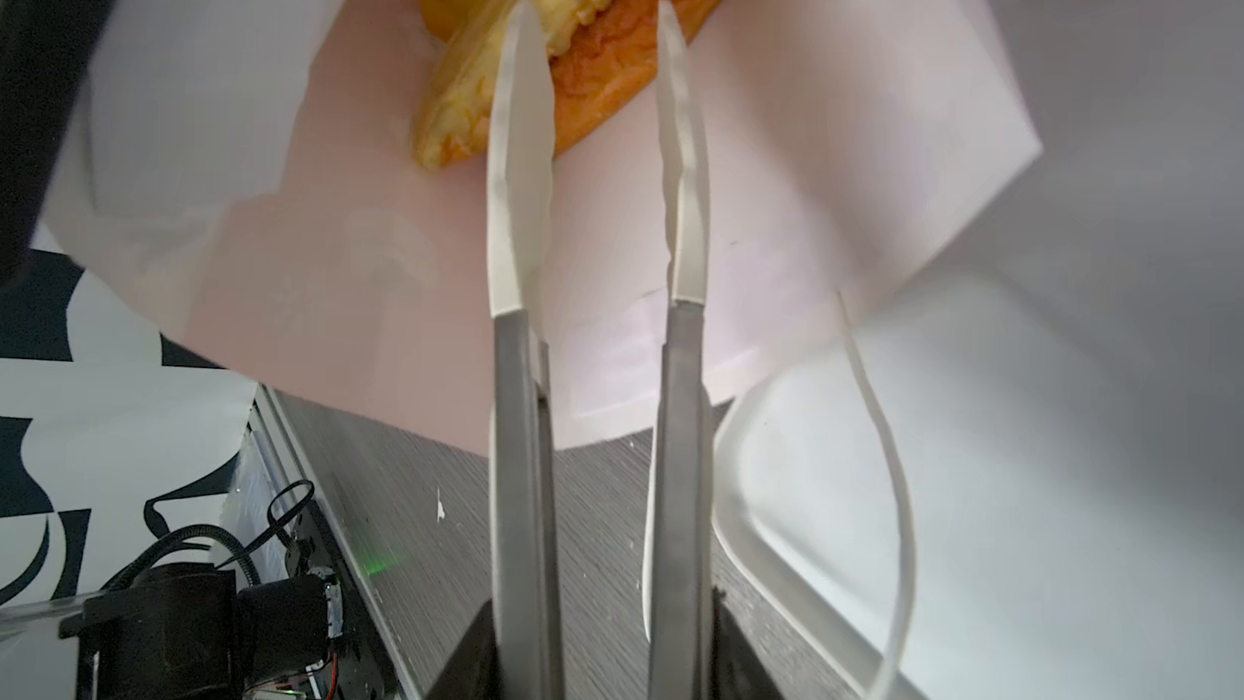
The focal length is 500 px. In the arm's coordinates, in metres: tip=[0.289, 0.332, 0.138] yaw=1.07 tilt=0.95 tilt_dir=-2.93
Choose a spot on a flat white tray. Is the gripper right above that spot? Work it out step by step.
Flat white tray: pixel (1124, 349)
Going straight down, the gripper lands at: (817, 538)
Error right in the image ~ 0.086 m
Error up in the image ~ 0.054 m
Image right, in the arm's axes = (cos(yaw), sin(yaw)) = (cos(1.07), sin(1.07)) = (0.480, 0.877)
Image up, in the arm's axes = (-sin(yaw), cos(yaw)) = (-0.877, 0.480)
Move = error right * image right + error up * image up = 0.086 * (0.480, 0.877) + 0.054 * (-0.877, 0.480) = (-0.006, 0.101) m
New position = tip + move = (0.289, 0.332) + (-0.006, 0.101) = (0.283, 0.433) m
Distance to move = sqrt((-0.006)**2 + 0.101**2) = 0.101 m
Lined up (within 0.02 m)? 0.101 >= 0.02, so no
